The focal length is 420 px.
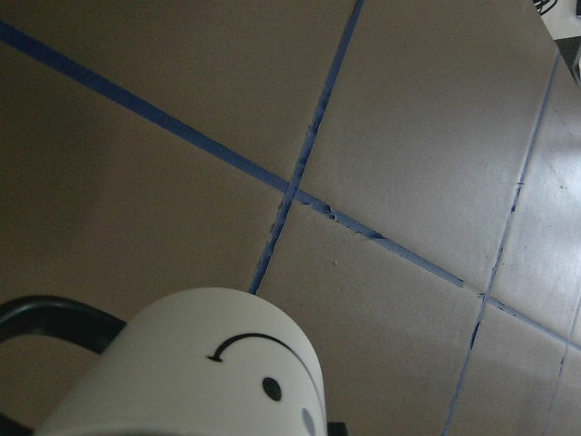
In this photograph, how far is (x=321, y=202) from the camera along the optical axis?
405 millimetres

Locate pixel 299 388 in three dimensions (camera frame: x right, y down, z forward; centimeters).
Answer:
(0.2, 4.7, 11.7)

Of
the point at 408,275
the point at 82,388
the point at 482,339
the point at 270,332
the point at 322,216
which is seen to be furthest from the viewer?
the point at 482,339

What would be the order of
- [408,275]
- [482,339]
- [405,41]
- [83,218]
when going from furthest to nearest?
[482,339] → [408,275] → [405,41] → [83,218]

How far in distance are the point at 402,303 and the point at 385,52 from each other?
0.971 feet

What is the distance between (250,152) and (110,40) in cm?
12.6

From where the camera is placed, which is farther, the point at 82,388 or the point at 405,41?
the point at 405,41

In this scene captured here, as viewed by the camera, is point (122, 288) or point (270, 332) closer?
point (270, 332)

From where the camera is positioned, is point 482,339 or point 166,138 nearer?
point 166,138

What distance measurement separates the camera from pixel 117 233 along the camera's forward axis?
280 millimetres

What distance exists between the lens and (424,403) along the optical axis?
59.8cm

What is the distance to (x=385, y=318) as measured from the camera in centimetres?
50.8

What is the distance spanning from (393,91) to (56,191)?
1.127 feet

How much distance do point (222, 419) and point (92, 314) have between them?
6.6 cm

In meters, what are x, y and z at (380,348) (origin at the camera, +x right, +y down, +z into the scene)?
(0.109, 0.156, 0.510)

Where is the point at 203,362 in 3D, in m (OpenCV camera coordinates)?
(-0.021, 0.035, 0.102)

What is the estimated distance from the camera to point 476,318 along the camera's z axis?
0.66 metres

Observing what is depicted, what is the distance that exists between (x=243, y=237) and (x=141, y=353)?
248 mm

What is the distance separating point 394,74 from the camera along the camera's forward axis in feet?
1.47

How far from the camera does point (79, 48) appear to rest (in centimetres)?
24.8

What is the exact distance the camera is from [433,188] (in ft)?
1.76

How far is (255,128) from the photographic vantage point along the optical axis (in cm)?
34.1

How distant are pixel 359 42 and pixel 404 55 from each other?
7.6 cm
